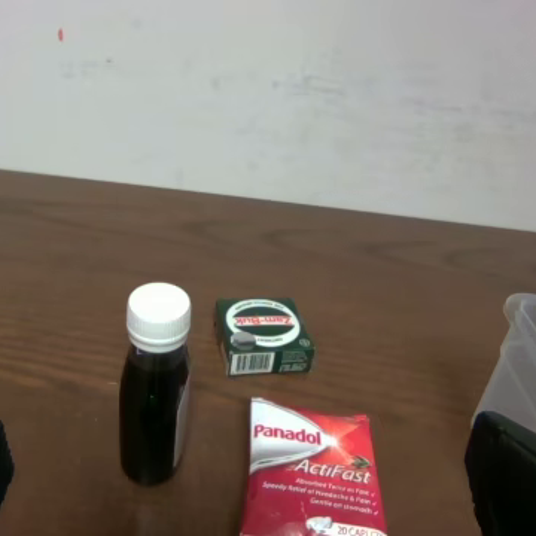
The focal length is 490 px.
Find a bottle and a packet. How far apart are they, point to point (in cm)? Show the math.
Bottle: pixel (155, 378), depth ≈ 22.9 cm
Packet: pixel (314, 498), depth ≈ 23.3 cm
Gap in the image plane ≈ 9.7 cm
Depth gap = 23.3 − 22.9 = 0.4 cm
Straight-line distance = √(gap in the image plane² + depth gap²) = √(9.7² + 0.4²) = 9.7 cm
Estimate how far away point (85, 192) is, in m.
0.585
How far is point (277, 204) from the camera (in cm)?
61.0
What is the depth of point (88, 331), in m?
0.372
